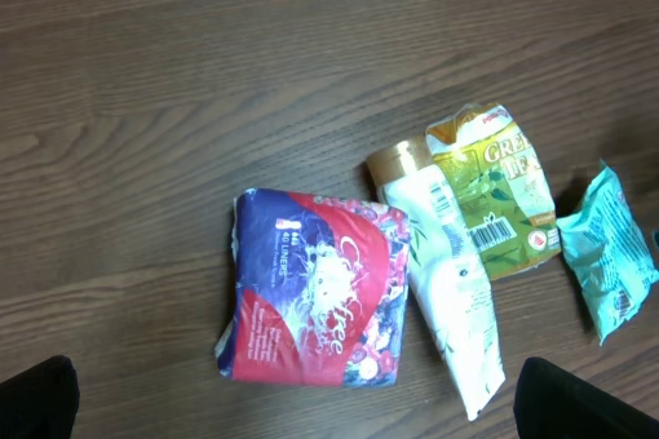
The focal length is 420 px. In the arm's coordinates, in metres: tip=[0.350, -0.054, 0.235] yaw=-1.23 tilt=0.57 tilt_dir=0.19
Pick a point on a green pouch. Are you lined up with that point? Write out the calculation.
Green pouch: pixel (606, 253)
Spot straight below the gripper: (260, 313)
Error right in the picture: about 0.271 m
Error up in the picture: about 0.045 m
Picture right, in the arm's axes = (cos(yaw), sin(yaw)) = (cos(-1.23), sin(-1.23)) = (0.334, -0.942)
Picture up, in the arm's axes = (-sin(yaw), cos(yaw)) = (0.942, 0.334)
Move = error right * picture right + error up * picture up = 0.271 * (0.334, -0.942) + 0.045 * (0.942, 0.334) = (0.133, -0.240) m
Goal = tip + move = (0.350, -0.054) + (0.133, -0.240) = (0.483, -0.294) m
Distance to move = sqrt(0.133^2 + (-0.240)^2) = 0.274 m
Lined up (within 0.02 m)? 0.274 >= 0.02, so no
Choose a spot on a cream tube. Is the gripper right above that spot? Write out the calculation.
Cream tube: pixel (449, 278)
Spot straight below the gripper: (260, 313)
Error right in the picture: about 0.139 m
Error up in the picture: about 0.025 m
Picture right, in the arm's axes = (cos(yaw), sin(yaw)) = (cos(-1.23), sin(-1.23)) = (0.334, -0.942)
Picture up, in the arm's axes = (-sin(yaw), cos(yaw)) = (0.942, 0.334)
Move = error right * picture right + error up * picture up = 0.139 * (0.334, -0.942) + 0.025 * (0.942, 0.334) = (0.070, -0.123) m
Goal = tip + move = (0.350, -0.054) + (0.070, -0.123) = (0.420, -0.177) m
Distance to move = sqrt(0.070^2 + (-0.123)^2) = 0.142 m
Lined up (within 0.02 m)? 0.142 >= 0.02, so no
